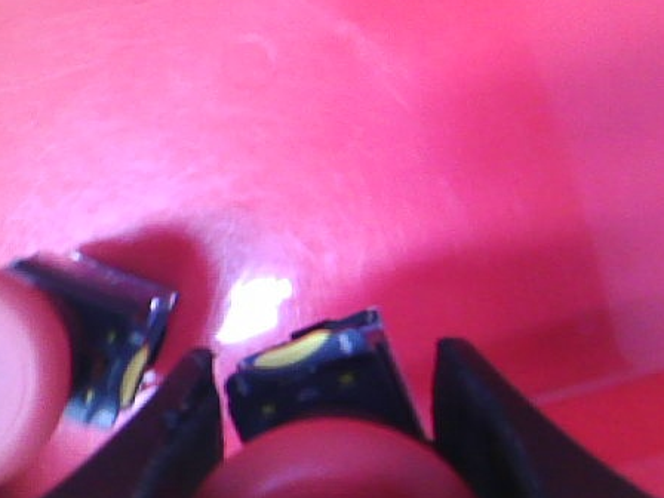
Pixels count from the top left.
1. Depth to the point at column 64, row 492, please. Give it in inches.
Looks like 3.0 inches.
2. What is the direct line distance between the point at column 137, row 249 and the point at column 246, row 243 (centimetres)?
About 3.0 centimetres apart.
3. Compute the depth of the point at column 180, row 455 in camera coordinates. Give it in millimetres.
About 85 millimetres.
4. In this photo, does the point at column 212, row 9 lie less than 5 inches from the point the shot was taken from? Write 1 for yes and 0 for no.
0
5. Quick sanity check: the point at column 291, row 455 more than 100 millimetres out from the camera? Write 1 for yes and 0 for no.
0
